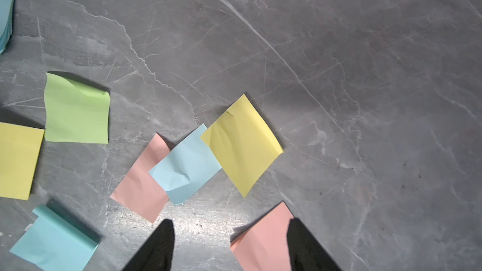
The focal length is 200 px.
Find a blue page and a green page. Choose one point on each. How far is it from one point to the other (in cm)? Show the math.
Blue page: pixel (190, 165), depth: about 22.1 cm
Green page: pixel (76, 104), depth: about 22.7 cm
Difference across the image: about 15.0 cm
Depth difference = 22.7 - 22.1 = 0.6 cm
Total distance = sqrt(difference across the image^2 + depth difference^2) = sqrt(15.0^2 + 0.6^2) = 15.0 cm
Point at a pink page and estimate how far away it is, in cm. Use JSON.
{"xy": [138, 192], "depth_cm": 20.7}
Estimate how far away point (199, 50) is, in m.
0.225
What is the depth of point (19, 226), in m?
0.229
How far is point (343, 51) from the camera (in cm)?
22.3
